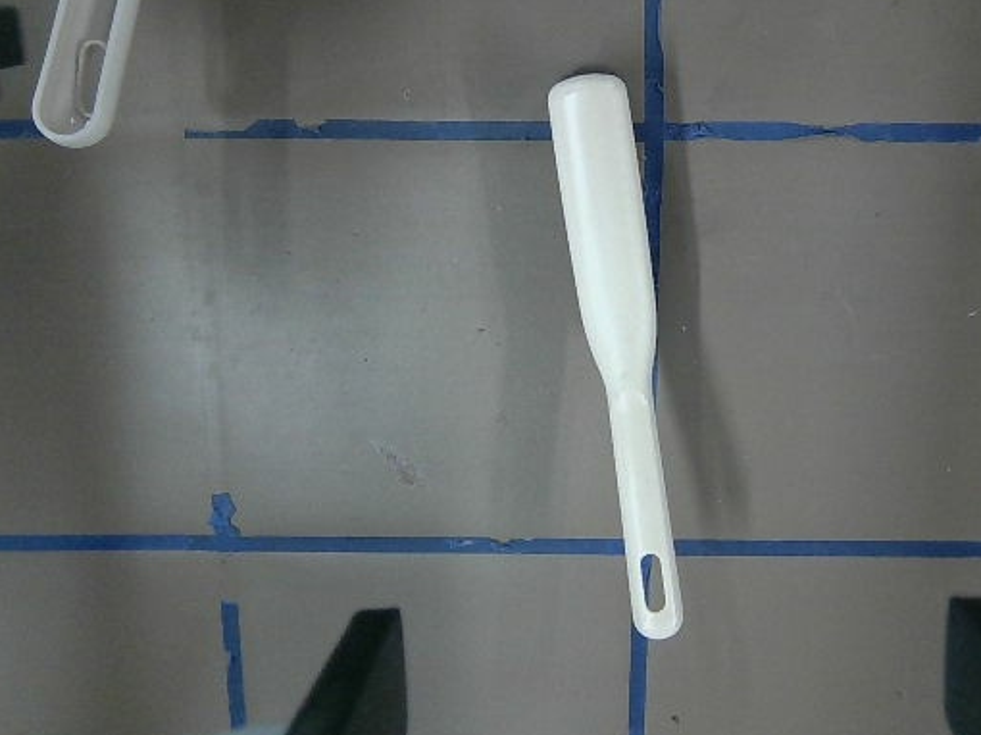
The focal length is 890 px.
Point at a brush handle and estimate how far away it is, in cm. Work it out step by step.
Pixel: (591, 120)
Edges: (584, 75), (668, 636)
Span in the image = √((668 − 584)² + (636 − 75)²) = 567 px
Real span ≈ 28.2 cm
Depth = focal length × real span ÷ span in the image = 890 × 28.2 ÷ 567 = 44.3 cm
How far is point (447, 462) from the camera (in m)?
0.51
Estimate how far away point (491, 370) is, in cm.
50.3
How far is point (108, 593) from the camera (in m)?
0.53
